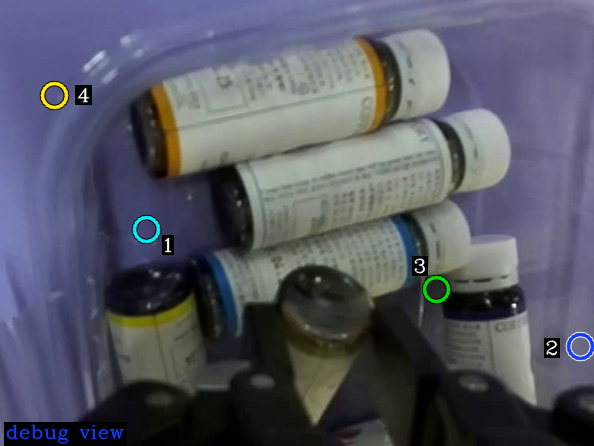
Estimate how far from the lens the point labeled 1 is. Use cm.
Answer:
19.5
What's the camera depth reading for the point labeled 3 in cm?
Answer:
23.5
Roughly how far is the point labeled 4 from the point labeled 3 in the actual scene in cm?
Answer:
13.2
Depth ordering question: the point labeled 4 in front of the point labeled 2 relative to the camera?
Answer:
Yes.
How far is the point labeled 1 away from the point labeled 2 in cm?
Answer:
17.8
